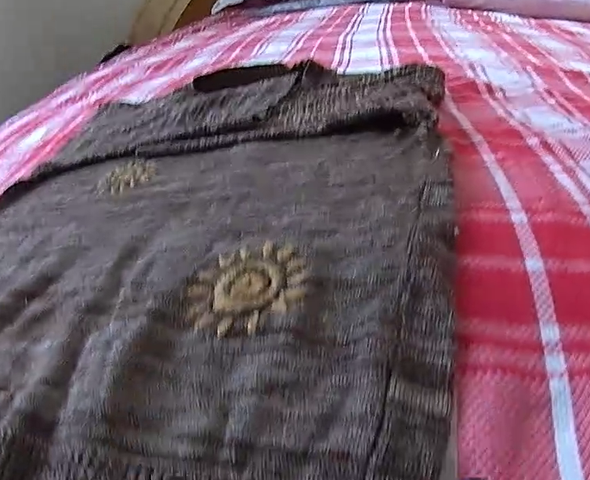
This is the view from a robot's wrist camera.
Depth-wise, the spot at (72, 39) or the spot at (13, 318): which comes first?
The spot at (13, 318), it seems.

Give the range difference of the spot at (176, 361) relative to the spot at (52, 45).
Just about -1865mm.

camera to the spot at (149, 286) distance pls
Around 221mm.

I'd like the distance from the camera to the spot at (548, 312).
The camera is 162mm from the spot at (548, 312).

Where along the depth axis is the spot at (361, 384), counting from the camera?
About 149mm from the camera.

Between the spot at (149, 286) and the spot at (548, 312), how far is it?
Estimated: 175mm.

